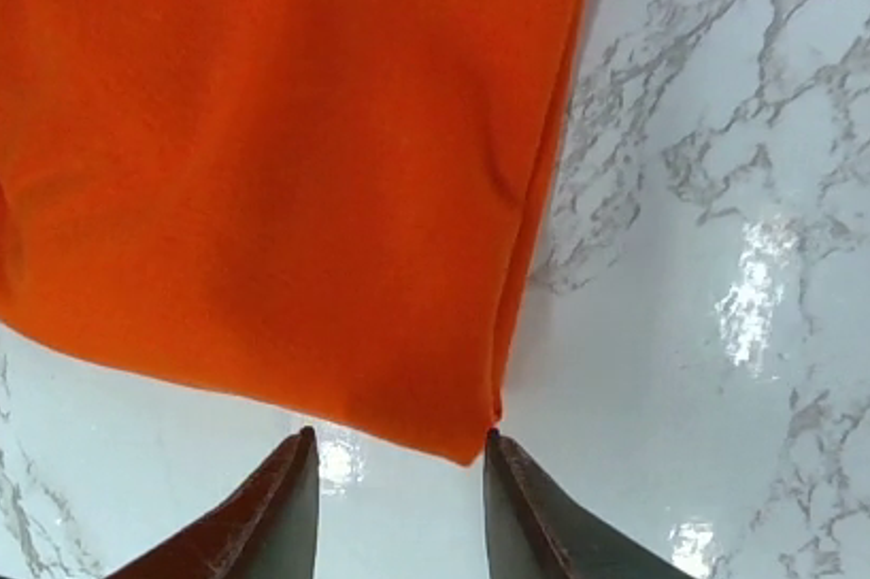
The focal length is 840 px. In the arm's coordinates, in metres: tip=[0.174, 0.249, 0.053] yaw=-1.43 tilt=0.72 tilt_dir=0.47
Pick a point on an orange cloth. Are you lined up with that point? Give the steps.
Orange cloth: at (224, 81)
Going straight down, the gripper lands at: (435, 414)
Gap right in the image: about -0.039 m
Gap up in the image: about 0.067 m
Image right, in the arm's axes = (cos(yaw), sin(yaw)) = (cos(-1.43), sin(-1.43)) = (0.140, -0.990)
Image up, in the arm's axes = (-sin(yaw), cos(yaw)) = (0.990, 0.140)
Move = gap right * image right + gap up * image up = -0.039 * (0.140, -0.990) + 0.067 * (0.990, 0.140) = (0.061, 0.048) m
Target = tip + move = (0.174, 0.249) + (0.061, 0.048) = (0.235, 0.297) m
Distance to move = sqrt(0.061^2 + 0.048^2) = 0.078 m
Lined up (within 0.02 m)? 0.078 >= 0.02, so no
